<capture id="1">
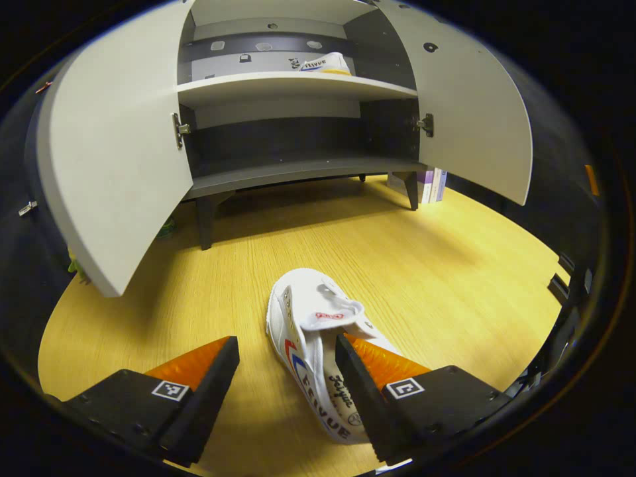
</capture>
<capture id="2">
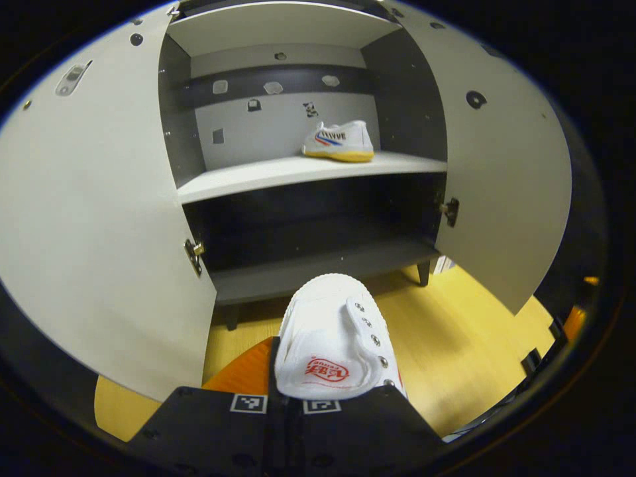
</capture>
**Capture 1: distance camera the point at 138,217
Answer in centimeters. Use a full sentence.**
Along the camera's viewing axis, the point at 138,217 is 11.3 cm out.

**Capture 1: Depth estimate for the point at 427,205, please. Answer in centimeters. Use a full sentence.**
The point at 427,205 has a depth from the camera of 51.1 cm.

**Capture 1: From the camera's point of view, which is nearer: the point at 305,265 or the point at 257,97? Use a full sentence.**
Checking the point at 305,265 against the point at 257,97, the one with less depth is the point at 305,265.

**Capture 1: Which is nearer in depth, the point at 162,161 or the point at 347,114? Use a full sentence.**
Of the two, the point at 162,161 and the point at 347,114, the one nearest the camera is the point at 162,161.

